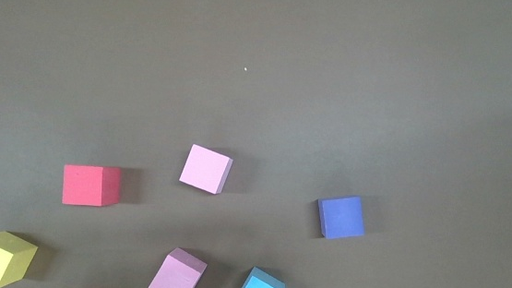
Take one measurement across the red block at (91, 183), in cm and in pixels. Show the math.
True span ≈ 5.9 cm
Edge pixels: (90, 205), (92, 166)
Apparent span = sqrt((92 - 90)^2 + (205 - 166)^2) = 39 px
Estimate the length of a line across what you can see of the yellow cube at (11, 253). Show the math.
True span ≈ 7.7 cm
Edge pixels: (11, 234), (11, 282)
Apparent span = 282 - 234 = 48 px
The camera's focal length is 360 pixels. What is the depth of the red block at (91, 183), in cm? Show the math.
Distance = focal length * true span / apparent span = 360 * 5.9 / 39 = 54.5 cm
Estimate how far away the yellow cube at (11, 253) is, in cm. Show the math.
Distance = focal length * true span / apparent span = 360 * 7.7 / 48 = 57.8 cm
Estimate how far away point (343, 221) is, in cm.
55.1
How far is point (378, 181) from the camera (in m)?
0.613
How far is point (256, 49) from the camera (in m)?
0.610
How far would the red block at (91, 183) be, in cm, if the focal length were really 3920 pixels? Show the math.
Distance = focal length * true span / apparent span = 3920 * 5.9 / 39 = 593.0 cm
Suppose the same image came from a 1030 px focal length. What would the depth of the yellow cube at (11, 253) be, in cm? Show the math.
Distance = focal length * true span / apparent span = 1030 * 7.7 / 48 = 165.2 cm
